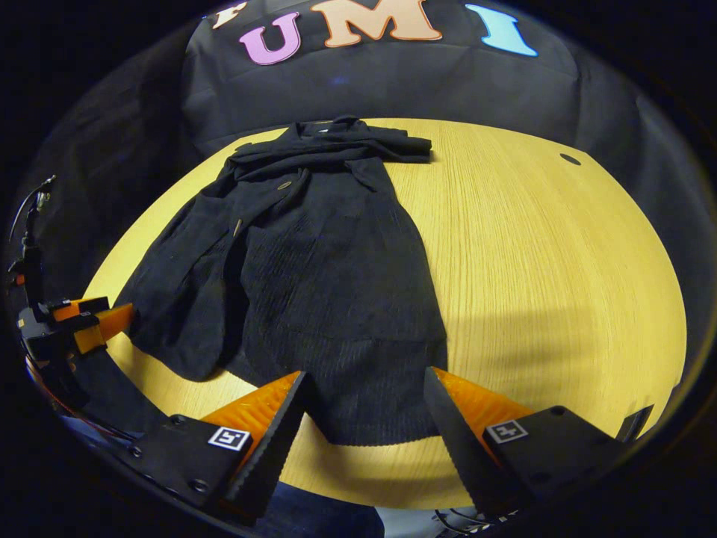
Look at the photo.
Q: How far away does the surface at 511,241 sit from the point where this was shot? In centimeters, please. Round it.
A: 20
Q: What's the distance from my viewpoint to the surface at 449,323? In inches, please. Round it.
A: 6
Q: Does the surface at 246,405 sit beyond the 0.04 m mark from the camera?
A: Yep.
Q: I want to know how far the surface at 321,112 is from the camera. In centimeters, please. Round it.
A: 70
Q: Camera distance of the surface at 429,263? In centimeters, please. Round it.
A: 20
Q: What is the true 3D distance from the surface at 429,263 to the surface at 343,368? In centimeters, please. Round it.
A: 12
